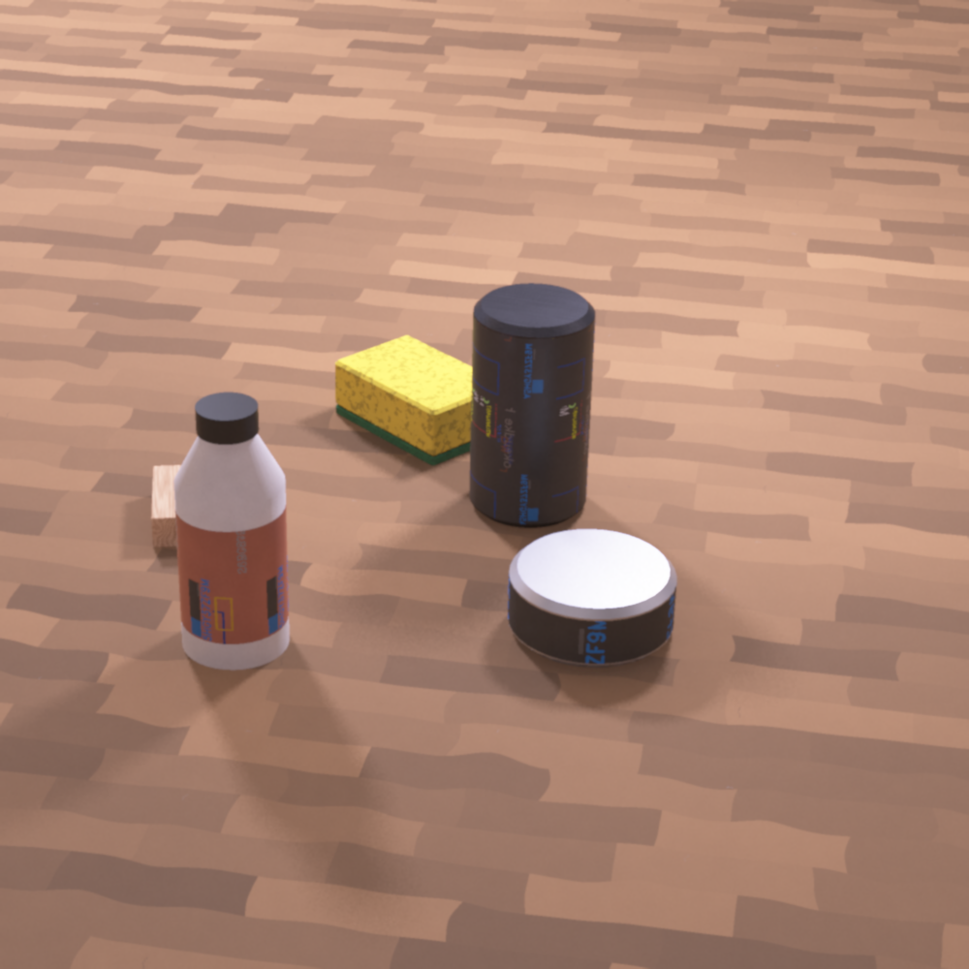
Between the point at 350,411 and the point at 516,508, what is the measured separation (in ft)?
0.535

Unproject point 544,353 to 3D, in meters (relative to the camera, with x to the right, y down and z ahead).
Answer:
(0.031, -0.069, 1.146)

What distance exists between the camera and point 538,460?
1.177 meters

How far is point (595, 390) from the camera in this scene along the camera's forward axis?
135.4cm

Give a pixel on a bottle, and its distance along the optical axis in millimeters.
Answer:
(232, 540), 1038 millimeters

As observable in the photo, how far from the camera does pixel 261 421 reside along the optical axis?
1.307m

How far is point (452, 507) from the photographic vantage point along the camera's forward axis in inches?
48.07

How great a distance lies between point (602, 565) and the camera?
1.101 metres

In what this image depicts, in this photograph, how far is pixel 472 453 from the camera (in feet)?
3.946

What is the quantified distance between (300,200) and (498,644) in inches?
24.40

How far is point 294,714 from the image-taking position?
40.98 inches

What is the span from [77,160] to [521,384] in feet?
2.164

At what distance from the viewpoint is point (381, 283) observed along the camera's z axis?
4.896 feet

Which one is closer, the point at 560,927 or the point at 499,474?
the point at 560,927

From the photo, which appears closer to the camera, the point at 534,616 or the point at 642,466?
the point at 534,616

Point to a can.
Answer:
[531, 404]

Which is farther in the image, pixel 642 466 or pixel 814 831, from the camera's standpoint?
pixel 642 466

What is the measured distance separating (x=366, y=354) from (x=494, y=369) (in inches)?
6.70

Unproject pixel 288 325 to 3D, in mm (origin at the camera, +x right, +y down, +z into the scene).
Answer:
(-129, -105, 1429)
